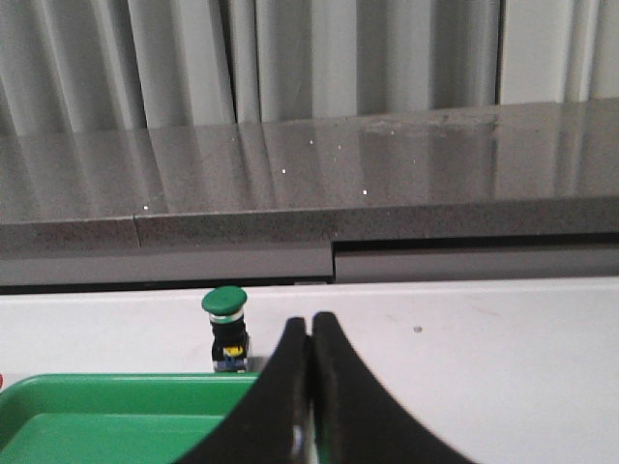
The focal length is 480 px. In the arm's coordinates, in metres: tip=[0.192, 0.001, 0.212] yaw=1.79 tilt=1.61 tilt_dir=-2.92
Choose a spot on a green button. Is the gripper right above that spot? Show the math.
Green button: pixel (224, 300)
Spot straight below the gripper: below the image
Gap right in the image: about -0.083 m
Gap up in the image: about 0.255 m
Image right, in the arm's axes = (cos(yaw), sin(yaw)) = (cos(1.79), sin(1.79)) = (-0.217, 0.976)
Image up, in the arm's axes = (-sin(yaw), cos(yaw)) = (-0.976, -0.217)
Move = gap right * image right + gap up * image up = -0.083 * (-0.217, 0.976) + 0.255 * (-0.976, -0.217) = (-0.231, -0.136) m
New position = tip + move = (0.192, 0.001) + (-0.231, -0.136) = (-0.039, -0.135) m
Distance to move = sqrt((-0.231)^2 + (-0.136)^2) = 0.268 m
Lined up (within 0.02 m)? 0.268 >= 0.02, so no
